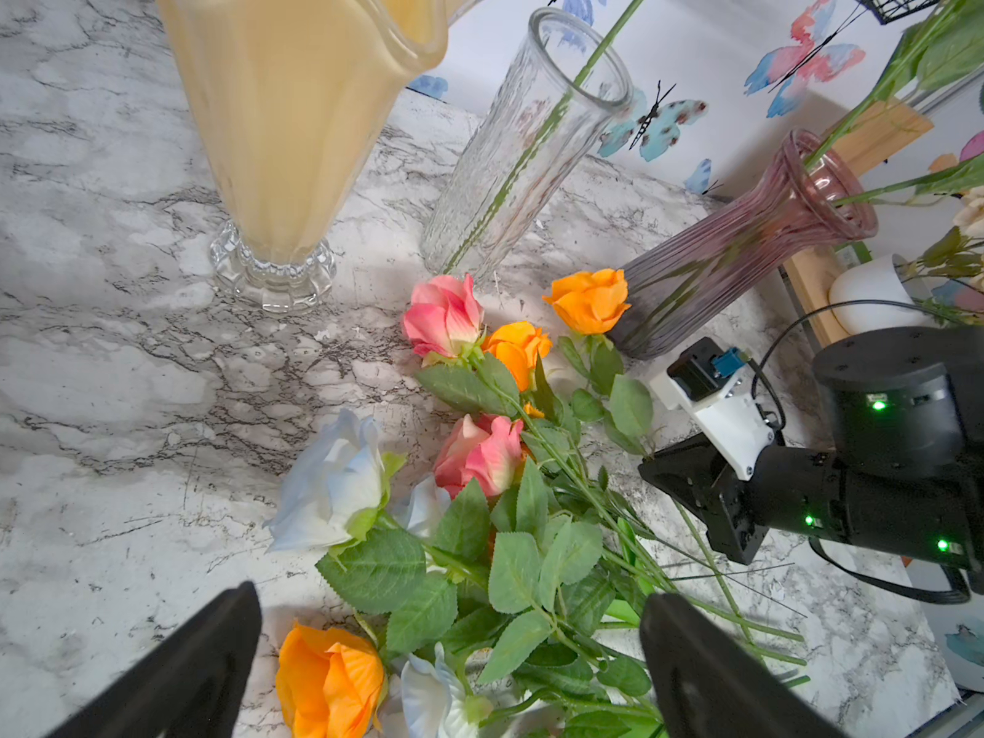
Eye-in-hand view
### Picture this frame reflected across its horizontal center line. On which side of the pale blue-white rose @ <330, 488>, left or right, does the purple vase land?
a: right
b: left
a

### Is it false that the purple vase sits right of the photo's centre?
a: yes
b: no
b

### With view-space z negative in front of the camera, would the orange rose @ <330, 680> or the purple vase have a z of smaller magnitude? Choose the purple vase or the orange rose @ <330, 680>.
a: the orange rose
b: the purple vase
a

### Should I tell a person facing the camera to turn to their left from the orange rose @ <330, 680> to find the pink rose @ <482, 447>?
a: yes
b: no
a

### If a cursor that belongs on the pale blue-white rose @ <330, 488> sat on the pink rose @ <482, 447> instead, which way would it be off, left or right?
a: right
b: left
a

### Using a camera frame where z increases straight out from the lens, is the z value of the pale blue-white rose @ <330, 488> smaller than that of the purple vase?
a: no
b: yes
b

